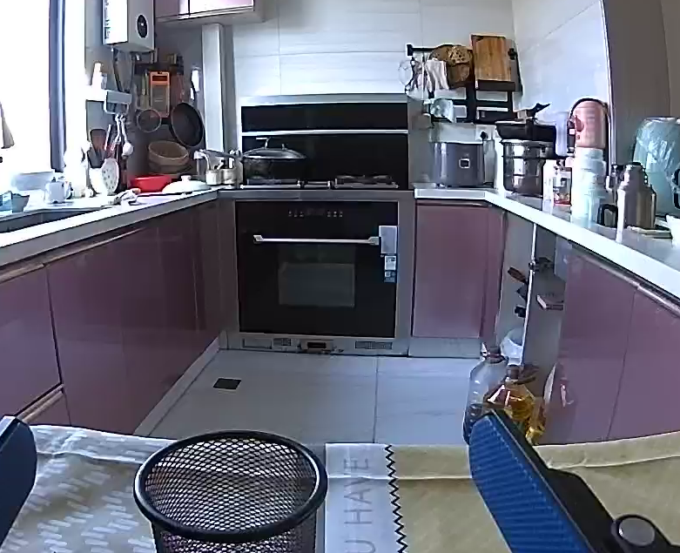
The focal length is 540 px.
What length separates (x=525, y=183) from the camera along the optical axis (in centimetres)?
201.2

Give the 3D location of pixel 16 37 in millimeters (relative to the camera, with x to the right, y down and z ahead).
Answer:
(-1307, -1011, 1760)

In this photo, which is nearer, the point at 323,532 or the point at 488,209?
the point at 323,532

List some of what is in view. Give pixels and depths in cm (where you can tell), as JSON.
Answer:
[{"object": "black mesh cup", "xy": [234, 550]}, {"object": "oven", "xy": [317, 263], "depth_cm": 241.7}]

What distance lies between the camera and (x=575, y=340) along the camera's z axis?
1.240 meters

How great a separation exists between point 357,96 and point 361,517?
2.567m

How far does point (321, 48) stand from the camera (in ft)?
8.865

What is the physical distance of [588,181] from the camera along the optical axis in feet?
4.577

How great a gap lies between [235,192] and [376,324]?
0.881 m

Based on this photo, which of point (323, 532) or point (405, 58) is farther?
point (405, 58)

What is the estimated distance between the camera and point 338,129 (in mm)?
2681

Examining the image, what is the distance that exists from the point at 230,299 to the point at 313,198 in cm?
61.9

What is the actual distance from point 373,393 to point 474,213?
89.1 cm

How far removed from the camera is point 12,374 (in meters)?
0.938

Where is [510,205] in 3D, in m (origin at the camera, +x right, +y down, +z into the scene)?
(0.612, -0.248, 1.824)

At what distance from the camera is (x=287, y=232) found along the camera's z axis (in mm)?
2390

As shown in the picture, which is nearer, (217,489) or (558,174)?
(217,489)

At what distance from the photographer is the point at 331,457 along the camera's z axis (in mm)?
387
